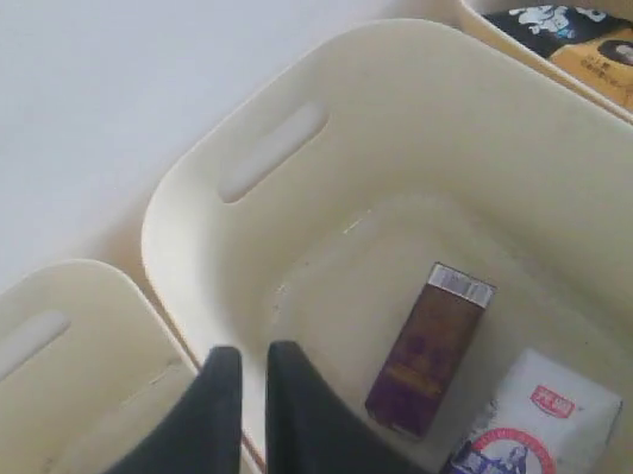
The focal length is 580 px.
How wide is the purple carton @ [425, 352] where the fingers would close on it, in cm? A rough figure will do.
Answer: About 3 cm, judging by the image.
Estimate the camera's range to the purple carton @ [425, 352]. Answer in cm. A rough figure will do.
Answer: Approximately 30 cm.
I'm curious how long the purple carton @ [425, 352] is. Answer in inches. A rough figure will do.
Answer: It's 4 in long.
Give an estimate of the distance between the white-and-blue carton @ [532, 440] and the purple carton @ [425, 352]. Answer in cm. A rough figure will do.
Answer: Somewhere around 7 cm.
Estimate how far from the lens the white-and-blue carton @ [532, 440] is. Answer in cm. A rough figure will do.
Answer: The depth is 25 cm.
